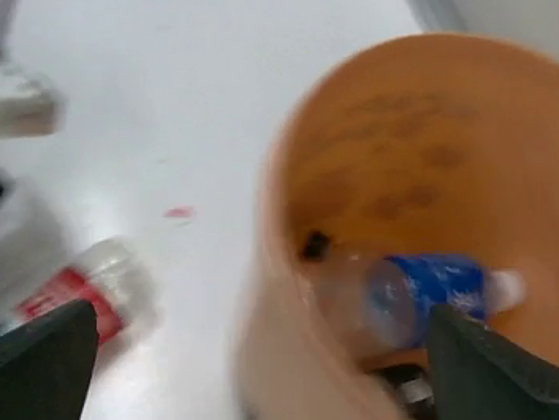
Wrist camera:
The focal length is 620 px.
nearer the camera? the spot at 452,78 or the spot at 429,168 The spot at 452,78.
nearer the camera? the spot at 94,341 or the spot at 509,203 The spot at 94,341.
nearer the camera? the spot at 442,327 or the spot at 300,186 The spot at 442,327.
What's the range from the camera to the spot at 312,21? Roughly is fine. Around 0.67 m.
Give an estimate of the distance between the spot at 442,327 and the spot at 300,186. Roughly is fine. Around 0.27 m.
